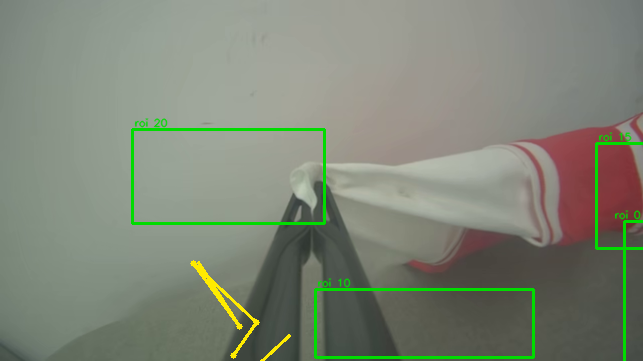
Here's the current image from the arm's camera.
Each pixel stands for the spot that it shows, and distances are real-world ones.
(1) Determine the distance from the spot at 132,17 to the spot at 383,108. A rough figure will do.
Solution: 36 centimeters
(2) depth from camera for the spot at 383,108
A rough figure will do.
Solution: 38 centimeters
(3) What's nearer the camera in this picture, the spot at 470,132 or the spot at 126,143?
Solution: the spot at 126,143
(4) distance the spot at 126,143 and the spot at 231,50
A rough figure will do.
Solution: 21 centimeters
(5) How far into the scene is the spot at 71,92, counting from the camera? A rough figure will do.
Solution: 32 centimeters
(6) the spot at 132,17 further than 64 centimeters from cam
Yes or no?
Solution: no
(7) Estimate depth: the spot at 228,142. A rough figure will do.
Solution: 38 centimeters
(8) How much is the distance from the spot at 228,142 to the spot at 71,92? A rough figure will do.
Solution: 22 centimeters
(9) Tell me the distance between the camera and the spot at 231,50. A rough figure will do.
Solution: 33 centimeters
